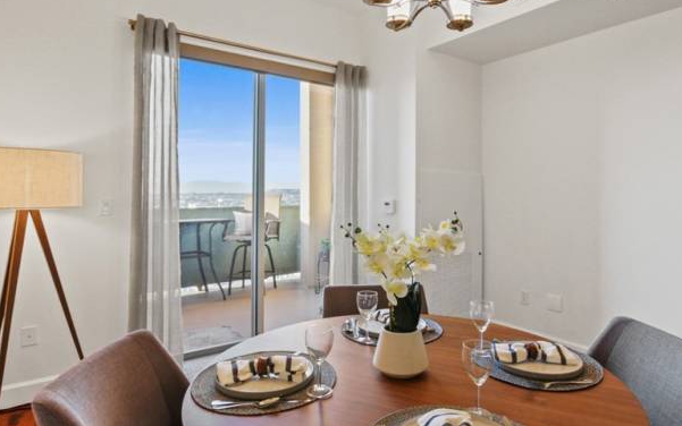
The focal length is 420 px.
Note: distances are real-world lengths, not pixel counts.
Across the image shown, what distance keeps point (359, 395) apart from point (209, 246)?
2.35m

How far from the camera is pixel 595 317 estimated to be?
2903 millimetres

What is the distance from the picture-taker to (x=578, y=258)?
9.78 feet

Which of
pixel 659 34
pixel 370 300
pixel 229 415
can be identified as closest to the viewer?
pixel 229 415

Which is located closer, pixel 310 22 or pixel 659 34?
pixel 659 34

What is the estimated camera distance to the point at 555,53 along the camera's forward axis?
3.04 metres

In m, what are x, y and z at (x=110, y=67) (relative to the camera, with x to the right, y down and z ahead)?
(-1.42, -0.91, 2.66)

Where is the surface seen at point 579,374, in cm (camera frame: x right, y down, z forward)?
(69, 46, 119)

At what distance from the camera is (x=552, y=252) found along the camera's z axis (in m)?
3.14

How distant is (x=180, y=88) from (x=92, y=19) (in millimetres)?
627

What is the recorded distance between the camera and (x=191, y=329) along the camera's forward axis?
323 cm

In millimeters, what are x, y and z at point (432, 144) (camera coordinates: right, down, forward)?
(734, -549, 3273)

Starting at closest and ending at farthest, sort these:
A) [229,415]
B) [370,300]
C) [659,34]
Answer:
1. [229,415]
2. [370,300]
3. [659,34]

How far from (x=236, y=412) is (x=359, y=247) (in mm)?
514

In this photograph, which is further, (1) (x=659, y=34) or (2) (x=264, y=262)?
(2) (x=264, y=262)

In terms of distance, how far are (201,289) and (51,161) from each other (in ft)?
4.79

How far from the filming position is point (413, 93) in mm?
3179

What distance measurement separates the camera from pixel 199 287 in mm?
3227

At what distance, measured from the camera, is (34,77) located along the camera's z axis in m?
2.47

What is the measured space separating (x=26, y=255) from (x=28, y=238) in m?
0.10

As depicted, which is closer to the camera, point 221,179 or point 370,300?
point 370,300

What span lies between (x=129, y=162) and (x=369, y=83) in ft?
6.48

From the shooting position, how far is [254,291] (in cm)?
339
